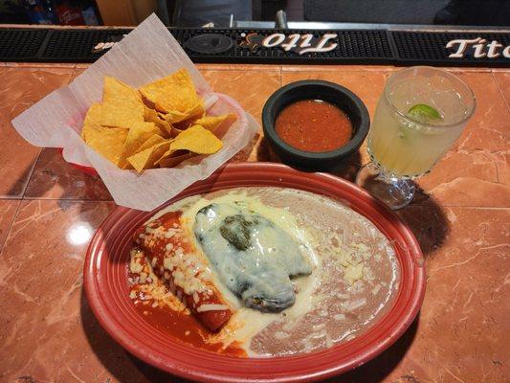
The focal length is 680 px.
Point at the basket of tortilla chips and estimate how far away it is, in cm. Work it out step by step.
Pixel: (141, 121)
Edge pixels: (16, 117), (257, 126)
Size in the image = √((257 − 16)² + (126 − 117)²) = 241 px
True size ≈ 25.8 cm
Depth = focal length × true size / size in the image = 680 × 25.8 / 241 = 72.8 cm
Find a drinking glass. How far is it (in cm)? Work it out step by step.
Pixel: (413, 129)
Edge pixels: (377, 196), (446, 72)
Size in the image = √((446 − 377)² + (196 − 72)²) = 142 px
True size ≈ 14.3 cm
Depth = focal length × true size / size in the image = 680 × 14.3 / 142 = 68.5 cm
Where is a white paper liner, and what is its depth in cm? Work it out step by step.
Pixel: (135, 72)
Edge pixels: (12, 120), (257, 125)
Size in the image = √((257 − 12)² + (125 − 120)²) = 245 px
True size ≈ 26.6 cm
Depth = focal length × true size / size in the image = 680 × 26.6 / 245 = 73.8 cm
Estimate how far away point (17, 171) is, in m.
0.778
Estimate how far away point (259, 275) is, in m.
0.627
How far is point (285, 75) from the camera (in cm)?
88.5
